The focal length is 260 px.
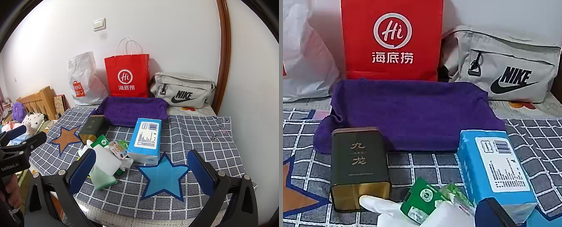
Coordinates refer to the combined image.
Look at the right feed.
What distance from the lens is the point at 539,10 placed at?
0.70 metres

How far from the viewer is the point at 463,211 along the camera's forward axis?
265 mm

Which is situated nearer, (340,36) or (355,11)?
(355,11)

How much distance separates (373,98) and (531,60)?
42.3cm

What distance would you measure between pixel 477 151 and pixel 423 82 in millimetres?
268

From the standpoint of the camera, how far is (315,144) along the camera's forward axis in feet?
1.36

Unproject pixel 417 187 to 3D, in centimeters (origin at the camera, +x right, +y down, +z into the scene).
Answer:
(-0.5, 9.0, 30.5)

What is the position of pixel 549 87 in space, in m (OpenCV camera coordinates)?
(0.477, -0.098, 0.864)

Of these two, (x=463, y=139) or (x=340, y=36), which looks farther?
(x=340, y=36)

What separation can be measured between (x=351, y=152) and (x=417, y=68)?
32.0 cm

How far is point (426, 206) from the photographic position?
0.976 feet

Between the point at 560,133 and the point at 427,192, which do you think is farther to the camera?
the point at 560,133

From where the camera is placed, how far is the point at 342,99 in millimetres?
542

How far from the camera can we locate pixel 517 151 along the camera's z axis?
489 mm

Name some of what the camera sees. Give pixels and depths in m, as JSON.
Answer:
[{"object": "dark tin", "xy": [358, 169], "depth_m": 0.325}]

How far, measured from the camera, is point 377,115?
1.748 feet

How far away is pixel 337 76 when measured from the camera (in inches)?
23.45

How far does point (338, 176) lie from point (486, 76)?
0.45 metres
